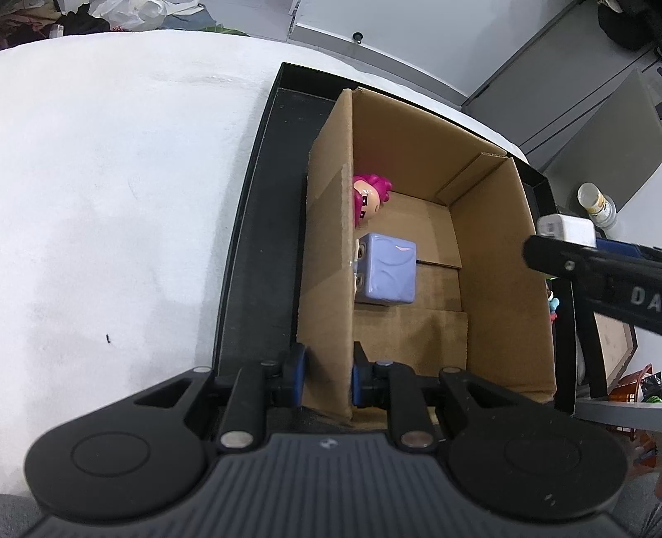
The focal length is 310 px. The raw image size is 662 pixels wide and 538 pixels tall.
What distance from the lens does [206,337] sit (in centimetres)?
18.9

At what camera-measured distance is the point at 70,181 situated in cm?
17.5

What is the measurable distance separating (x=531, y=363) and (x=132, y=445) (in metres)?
0.22

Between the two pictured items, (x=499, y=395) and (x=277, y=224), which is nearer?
(x=499, y=395)

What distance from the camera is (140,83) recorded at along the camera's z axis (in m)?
0.22

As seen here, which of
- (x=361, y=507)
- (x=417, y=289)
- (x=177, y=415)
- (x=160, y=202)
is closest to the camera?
(x=361, y=507)

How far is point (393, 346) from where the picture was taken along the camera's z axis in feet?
0.72

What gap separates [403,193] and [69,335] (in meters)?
0.30

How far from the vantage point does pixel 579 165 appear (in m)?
0.47

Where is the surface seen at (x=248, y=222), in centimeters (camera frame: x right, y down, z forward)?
(-5.9, -4.1, 22.4)

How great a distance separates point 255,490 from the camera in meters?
0.04

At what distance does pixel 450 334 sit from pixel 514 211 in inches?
4.49

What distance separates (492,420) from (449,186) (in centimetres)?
24.1

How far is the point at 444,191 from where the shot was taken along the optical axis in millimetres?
267

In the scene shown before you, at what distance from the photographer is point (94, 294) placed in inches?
6.50

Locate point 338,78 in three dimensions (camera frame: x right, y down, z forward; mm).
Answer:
(12, -209, 277)

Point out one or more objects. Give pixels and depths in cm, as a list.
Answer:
- cardboard box (497, 265): 22.4 cm
- black tray (248, 257): 21.6 cm
- lilac cube toy (387, 269): 19.6 cm

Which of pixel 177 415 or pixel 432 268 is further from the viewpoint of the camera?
pixel 432 268
